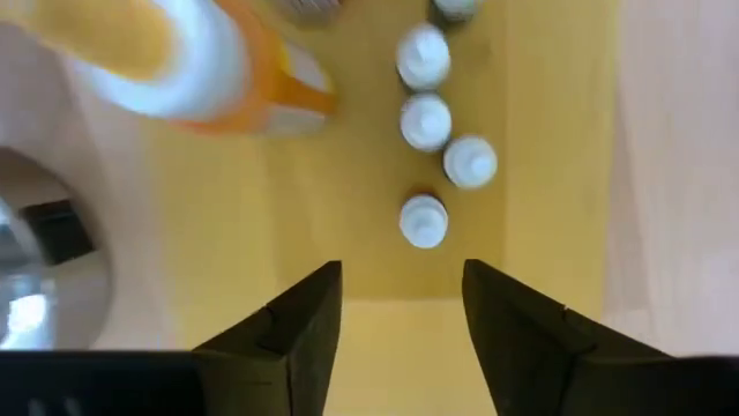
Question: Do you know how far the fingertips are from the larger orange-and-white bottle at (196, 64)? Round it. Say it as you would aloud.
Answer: eight centimetres

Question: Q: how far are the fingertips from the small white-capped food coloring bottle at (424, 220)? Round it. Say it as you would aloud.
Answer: five centimetres

